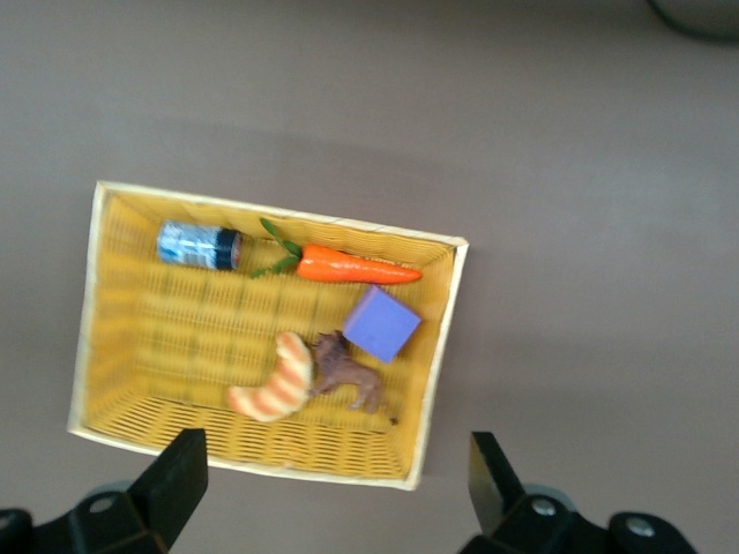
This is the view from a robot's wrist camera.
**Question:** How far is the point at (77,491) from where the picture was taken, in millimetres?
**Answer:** About 560 mm

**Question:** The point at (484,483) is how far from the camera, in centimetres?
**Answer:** About 12.8 cm

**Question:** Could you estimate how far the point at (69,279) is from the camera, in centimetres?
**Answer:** About 53.3 cm

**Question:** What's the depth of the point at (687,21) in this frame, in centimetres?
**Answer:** About 53.0 cm

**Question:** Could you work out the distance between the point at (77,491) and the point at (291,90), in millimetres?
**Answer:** About 564 mm

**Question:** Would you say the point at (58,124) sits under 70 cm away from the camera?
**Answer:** Yes

